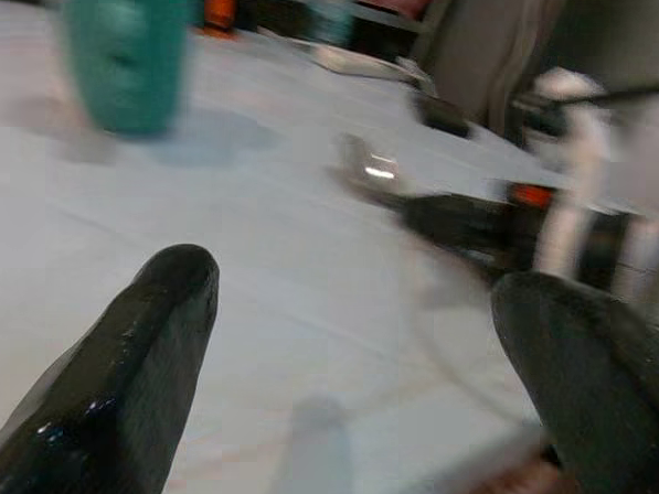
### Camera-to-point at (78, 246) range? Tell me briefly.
It's about 207mm away.

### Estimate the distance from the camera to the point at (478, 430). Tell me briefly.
Around 186mm.

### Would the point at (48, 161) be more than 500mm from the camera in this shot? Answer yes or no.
No

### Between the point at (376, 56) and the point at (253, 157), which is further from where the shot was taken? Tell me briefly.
Probably the point at (376, 56).

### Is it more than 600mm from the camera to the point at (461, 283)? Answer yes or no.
No

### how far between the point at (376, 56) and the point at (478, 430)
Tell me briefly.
Roughly 725mm.

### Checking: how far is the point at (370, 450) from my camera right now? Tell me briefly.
Approximately 163mm.

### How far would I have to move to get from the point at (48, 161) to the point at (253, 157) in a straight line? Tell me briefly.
The distance is about 134mm.

